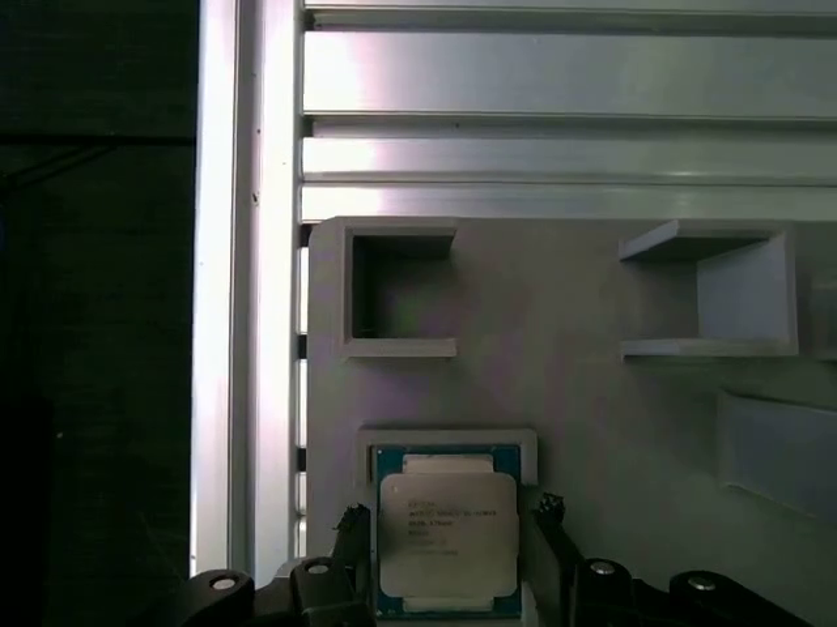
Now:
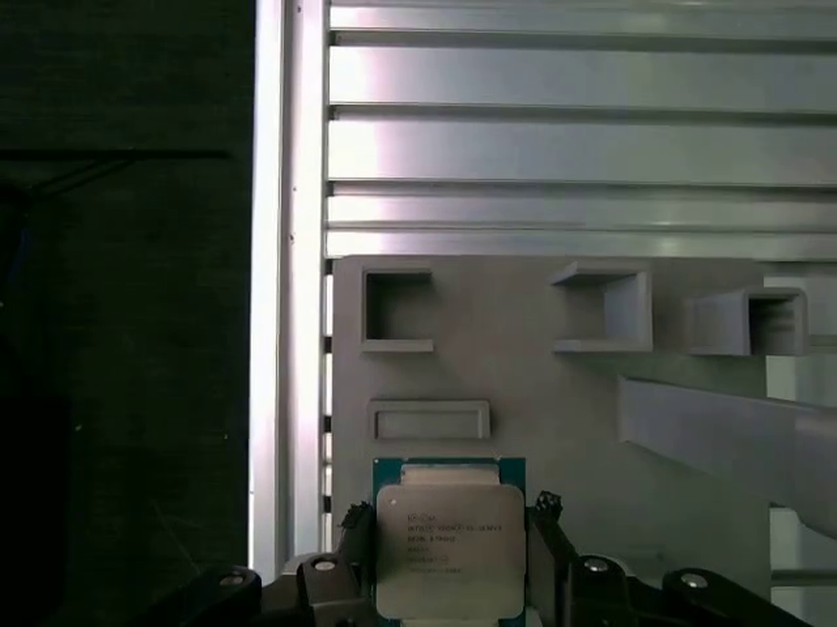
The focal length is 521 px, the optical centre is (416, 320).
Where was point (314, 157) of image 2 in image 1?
[284, 81]
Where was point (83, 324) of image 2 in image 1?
[65, 323]
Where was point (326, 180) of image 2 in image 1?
[301, 115]
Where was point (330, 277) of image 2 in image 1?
[305, 250]
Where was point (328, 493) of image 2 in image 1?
[303, 556]
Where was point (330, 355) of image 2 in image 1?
[304, 362]
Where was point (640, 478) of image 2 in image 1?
[748, 537]
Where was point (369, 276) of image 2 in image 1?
[357, 239]
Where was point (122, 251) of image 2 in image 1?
[107, 245]
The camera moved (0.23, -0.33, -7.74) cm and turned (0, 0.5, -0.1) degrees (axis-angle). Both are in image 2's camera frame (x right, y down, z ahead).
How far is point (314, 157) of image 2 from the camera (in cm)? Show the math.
Match in image 1: (284, 81)
Lens distortion: small
With the camera's turn undone = (284, 81) rotated by (0, -0.5, 0.1) degrees = (280, 80)
Disparity in y = 80 - 157 = -77 px
Pixels from centre = 80 - 320 = -240 px
Depth = (focal length × move down - pixels from centre × move ahead) / disparity = (521 × (-0.33) - (-240) × (-7.74)) / (-77) = (-171.93 - 1857.6) / (-77) = -2029.53 / (-77) = 26.4 cm
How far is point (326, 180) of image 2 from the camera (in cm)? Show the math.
Match in image 1: (301, 115)
Lens distortion: small
With the camera's turn undone = (301, 115) rotated by (0, -0.5, 0.1) degrees = (297, 114)
Disparity in y = 114 - 180 = -66 px
Pixels from centre = 114 - 320 = -206 px
Depth = (focal length × move down - pixels from centre × move ahead) / disparity = (521 × (-0.33) - (-206) × (-7.74)) / (-66) = (-171.93 - 1594.44) / (-66) = -1766.37 / (-66) = 26.8 cm
